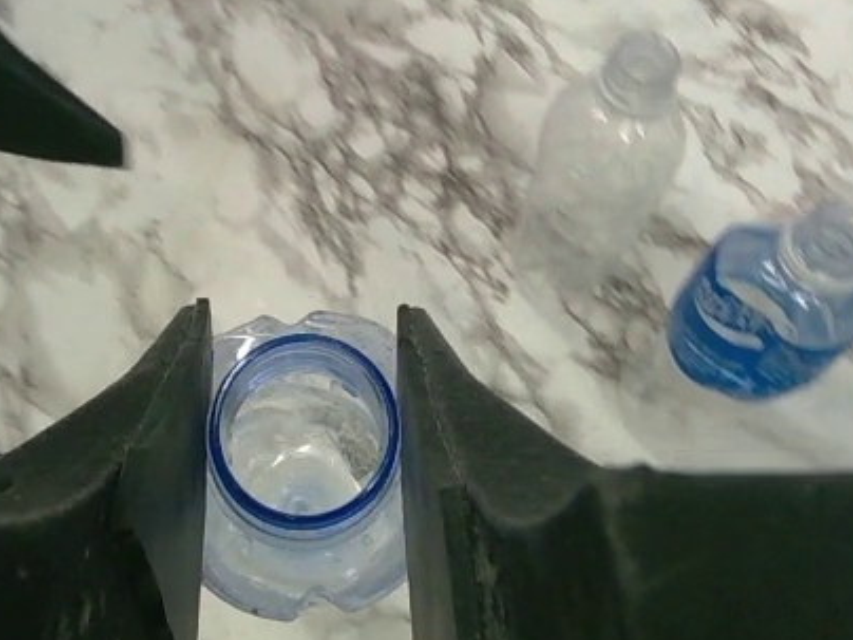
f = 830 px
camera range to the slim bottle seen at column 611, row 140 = 34.3cm
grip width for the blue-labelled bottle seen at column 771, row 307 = 6.2cm
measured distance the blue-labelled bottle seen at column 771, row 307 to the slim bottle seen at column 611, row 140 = 9.0cm
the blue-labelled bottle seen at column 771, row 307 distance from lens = 31.7cm
